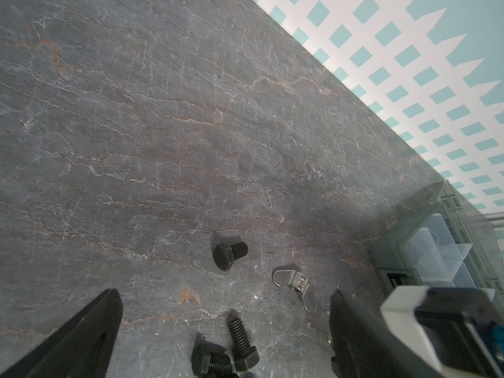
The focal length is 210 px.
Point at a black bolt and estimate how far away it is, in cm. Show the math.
Location: (226, 254)
Edge pixels: (215, 263), (241, 241)
Span in pixels = sqrt((241 - 215)^2 + (263 - 241)^2) = 34 px
Real span: about 3.3 cm
Depth = focal length * real span / span in pixels = 210 * 3.3 / 34 = 20.4 cm
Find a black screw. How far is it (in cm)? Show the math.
Location: (207, 361)
Edge pixels: (191, 360), (228, 356)
Span in pixels = sqrt((228 - 191)^2 + (360 - 356)^2) = 37 px
Real span: about 3.2 cm
Depth = focal length * real span / span in pixels = 210 * 3.2 / 37 = 18.2 cm
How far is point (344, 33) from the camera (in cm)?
40.9
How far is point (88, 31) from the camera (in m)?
0.222
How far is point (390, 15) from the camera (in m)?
0.369
